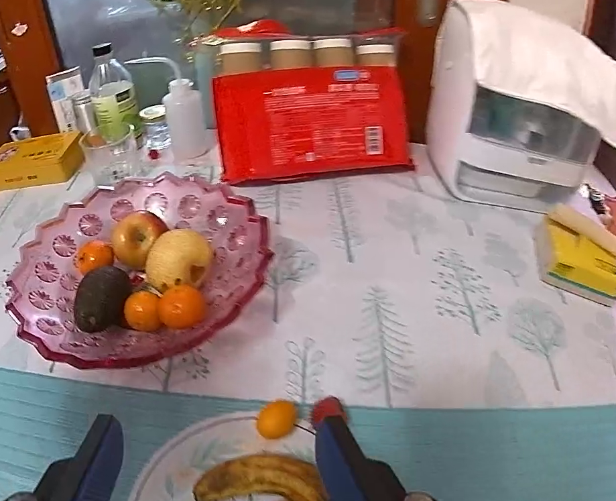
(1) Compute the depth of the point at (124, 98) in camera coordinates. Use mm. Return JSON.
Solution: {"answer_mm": 590}
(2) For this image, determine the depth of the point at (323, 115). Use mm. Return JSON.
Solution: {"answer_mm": 549}
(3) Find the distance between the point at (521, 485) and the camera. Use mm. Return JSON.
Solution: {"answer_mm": 301}
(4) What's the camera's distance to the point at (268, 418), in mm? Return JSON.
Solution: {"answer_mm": 311}
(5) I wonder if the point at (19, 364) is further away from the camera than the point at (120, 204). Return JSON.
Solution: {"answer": false}
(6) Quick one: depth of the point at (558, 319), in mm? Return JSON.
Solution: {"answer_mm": 449}
